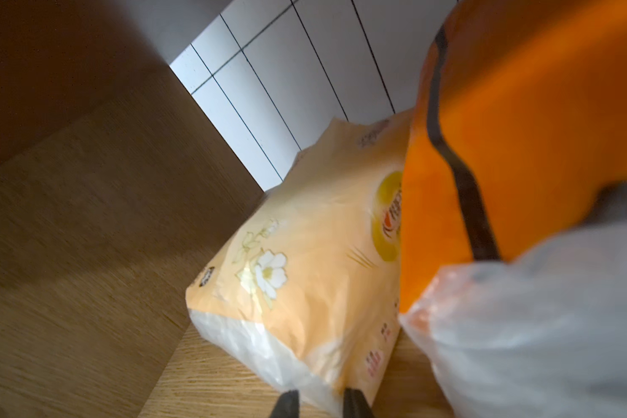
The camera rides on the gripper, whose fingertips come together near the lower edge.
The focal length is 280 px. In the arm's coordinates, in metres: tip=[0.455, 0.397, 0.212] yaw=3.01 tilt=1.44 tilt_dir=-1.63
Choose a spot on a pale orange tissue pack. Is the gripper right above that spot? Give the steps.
Pale orange tissue pack: at (293, 298)
Spot straight below the gripper: (324, 406)
Error right in the image ≈ 0.001 m
Error up in the image ≈ 0.026 m
Image right, in the arm's axes = (cos(yaw), sin(yaw)) = (cos(3.01), sin(3.01)) = (-0.991, 0.131)
Image up, in the arm's axes = (-sin(yaw), cos(yaw)) = (-0.131, -0.991)
Move = error right × image right + error up × image up = 0.001 × (-0.991, 0.131) + 0.026 × (-0.131, -0.991) = (-0.004, -0.026) m
Goal = tip + move = (0.455, 0.397) + (-0.004, -0.026) = (0.451, 0.371) m
Length of the move = √((-0.004)² + (-0.026)²) = 0.026 m
Lined up (within 0.02 m)? 0.026 ≥ 0.02, so no
